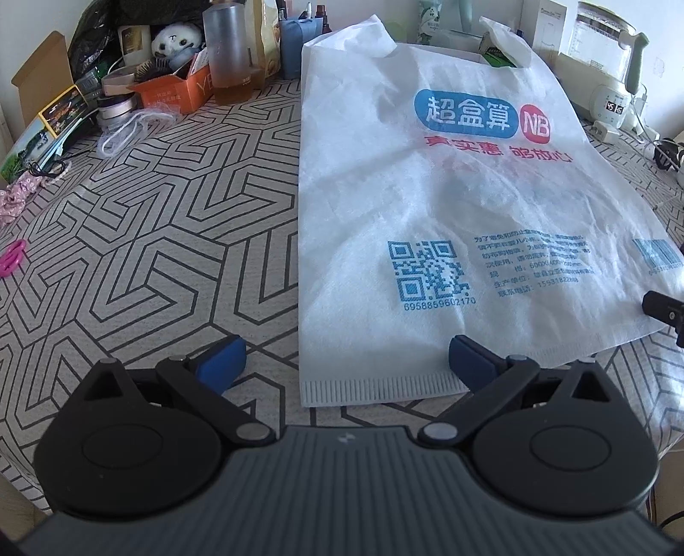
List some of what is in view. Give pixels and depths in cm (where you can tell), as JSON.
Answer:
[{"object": "pink clip", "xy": [13, 263]}, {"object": "white non-woven shopping bag", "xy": [449, 205], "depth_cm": 22.0}, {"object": "orange box", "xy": [171, 90], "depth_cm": 34.2}]

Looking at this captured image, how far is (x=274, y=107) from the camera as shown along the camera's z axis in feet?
1.200

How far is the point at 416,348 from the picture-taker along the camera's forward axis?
0.486 feet

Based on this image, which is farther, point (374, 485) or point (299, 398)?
point (299, 398)

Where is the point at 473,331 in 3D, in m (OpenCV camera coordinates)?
(0.066, 0.035, 0.153)

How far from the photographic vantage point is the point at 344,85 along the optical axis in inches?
11.90

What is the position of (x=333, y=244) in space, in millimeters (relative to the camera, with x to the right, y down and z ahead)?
(-7, -11, 183)

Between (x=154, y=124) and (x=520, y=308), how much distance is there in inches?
17.22

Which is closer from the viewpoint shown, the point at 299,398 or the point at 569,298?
the point at 299,398

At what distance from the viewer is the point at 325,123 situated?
0.887ft

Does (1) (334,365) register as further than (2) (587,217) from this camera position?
No

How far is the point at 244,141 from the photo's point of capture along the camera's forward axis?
0.305m

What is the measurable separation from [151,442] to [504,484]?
0.069 m

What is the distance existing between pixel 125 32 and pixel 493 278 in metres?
0.609

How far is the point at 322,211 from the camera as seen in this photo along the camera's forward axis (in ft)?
0.662

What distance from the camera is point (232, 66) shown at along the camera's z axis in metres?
0.352

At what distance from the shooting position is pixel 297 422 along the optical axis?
0.132m

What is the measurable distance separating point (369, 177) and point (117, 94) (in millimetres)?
401
